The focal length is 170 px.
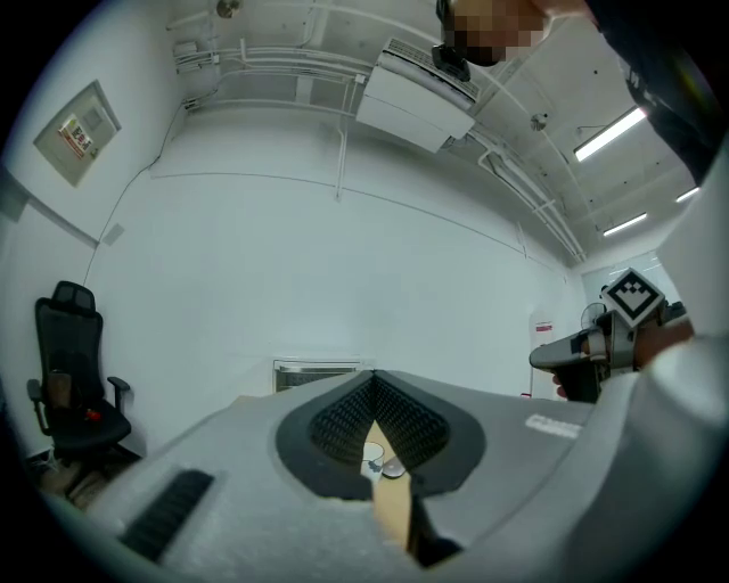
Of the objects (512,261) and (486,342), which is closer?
(486,342)

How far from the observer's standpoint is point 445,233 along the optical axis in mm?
1360

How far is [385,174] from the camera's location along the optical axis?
4.294 ft

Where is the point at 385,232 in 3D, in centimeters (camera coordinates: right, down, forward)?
(12.2, -38.5, 115.0)

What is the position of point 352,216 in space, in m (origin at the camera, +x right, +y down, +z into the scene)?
(-0.102, -0.480, 1.098)

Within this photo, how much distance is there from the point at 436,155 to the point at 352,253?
181.3 cm

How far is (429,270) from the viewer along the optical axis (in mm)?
1200

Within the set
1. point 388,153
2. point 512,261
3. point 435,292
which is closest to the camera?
point 435,292

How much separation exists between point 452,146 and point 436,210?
85.9cm

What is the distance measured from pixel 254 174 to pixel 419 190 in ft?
4.380

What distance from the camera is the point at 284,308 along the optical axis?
2.747ft

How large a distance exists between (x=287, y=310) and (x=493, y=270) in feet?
5.966

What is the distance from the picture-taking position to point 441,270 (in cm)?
124.0

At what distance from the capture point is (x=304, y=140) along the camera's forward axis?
1140 mm

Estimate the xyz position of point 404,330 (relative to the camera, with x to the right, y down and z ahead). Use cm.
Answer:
(22.8, 26.0, 102.8)

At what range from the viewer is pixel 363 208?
114.4cm

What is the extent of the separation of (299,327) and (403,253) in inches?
32.04

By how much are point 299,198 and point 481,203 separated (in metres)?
2.024

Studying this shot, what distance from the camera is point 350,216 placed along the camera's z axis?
1091 millimetres

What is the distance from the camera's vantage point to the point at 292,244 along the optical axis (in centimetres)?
92.5

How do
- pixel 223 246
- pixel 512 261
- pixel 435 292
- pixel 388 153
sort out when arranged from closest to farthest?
pixel 223 246 < pixel 435 292 < pixel 388 153 < pixel 512 261

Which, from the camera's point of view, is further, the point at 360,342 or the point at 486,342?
the point at 486,342

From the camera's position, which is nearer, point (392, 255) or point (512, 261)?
point (392, 255)
